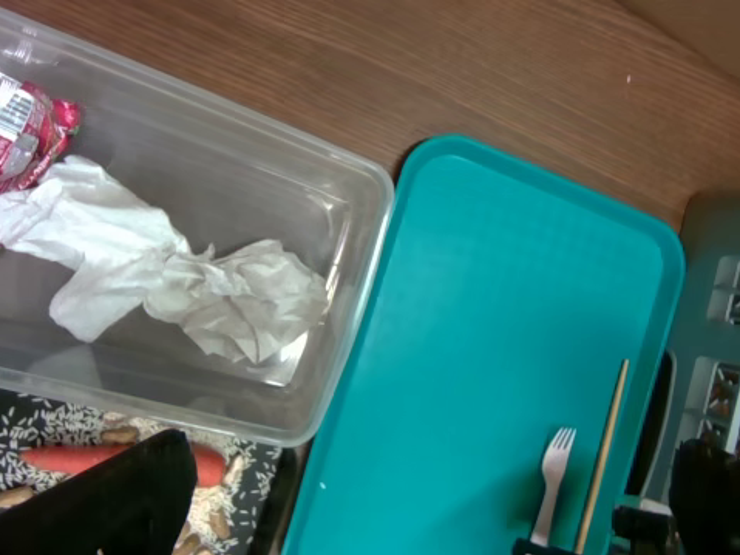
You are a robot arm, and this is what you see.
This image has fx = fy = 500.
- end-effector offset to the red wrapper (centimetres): 24.6 left, 2.1 up, 23.6 forward
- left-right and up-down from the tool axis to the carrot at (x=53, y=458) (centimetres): 26.5 left, 19.1 down
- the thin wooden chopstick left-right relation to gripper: right
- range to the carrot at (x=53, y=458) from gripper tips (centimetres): 37.5
